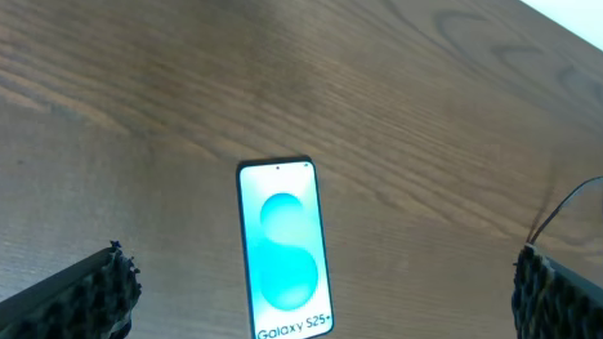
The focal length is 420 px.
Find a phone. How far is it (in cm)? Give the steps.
Pixel: (281, 223)
Endpoints: (245, 257), (323, 249)
Apparent size = sqrt((323 - 245)^2 + (257 - 249)^2) = 78 px
Real size ≈ 7.2 cm
Depth = focal length * real size / apparent size = 420 * 7.2 / 78 = 38.8 cm
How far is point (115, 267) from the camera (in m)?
0.093
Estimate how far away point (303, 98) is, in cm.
41.8
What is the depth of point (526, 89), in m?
0.585
